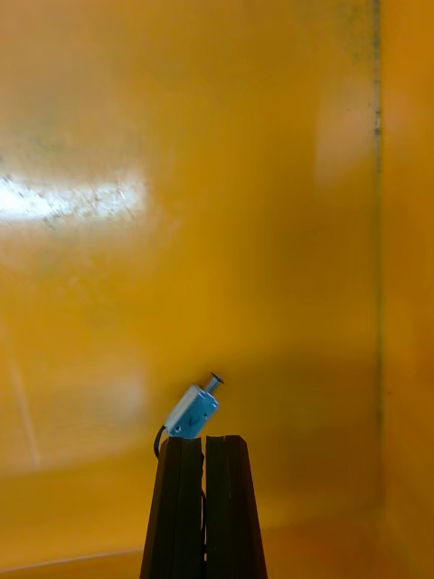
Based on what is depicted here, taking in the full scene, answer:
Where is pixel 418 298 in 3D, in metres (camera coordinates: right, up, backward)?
(0.074, -0.006, -0.125)

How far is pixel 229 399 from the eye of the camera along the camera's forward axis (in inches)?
5.94

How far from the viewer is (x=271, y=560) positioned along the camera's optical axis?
15.6cm

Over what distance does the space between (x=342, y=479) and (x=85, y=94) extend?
0.635ft

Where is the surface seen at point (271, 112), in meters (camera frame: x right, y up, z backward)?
(0.023, 0.060, -0.127)

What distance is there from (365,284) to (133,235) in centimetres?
9.4

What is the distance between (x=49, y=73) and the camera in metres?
0.12

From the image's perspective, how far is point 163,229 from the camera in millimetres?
133

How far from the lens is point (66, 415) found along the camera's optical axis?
0.15 meters

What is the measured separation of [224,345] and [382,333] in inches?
2.63

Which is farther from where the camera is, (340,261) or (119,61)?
(340,261)

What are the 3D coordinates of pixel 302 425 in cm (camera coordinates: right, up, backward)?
(4.2, -6.4, -15.6)

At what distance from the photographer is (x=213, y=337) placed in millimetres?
144

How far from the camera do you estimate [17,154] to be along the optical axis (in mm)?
124

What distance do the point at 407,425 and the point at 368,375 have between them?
0.076 ft

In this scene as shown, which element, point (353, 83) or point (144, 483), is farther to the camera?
point (144, 483)

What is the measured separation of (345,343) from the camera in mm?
149

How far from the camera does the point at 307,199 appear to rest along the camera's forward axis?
135 mm

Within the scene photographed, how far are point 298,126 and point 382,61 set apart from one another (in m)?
0.04

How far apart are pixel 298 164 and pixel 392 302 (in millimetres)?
66
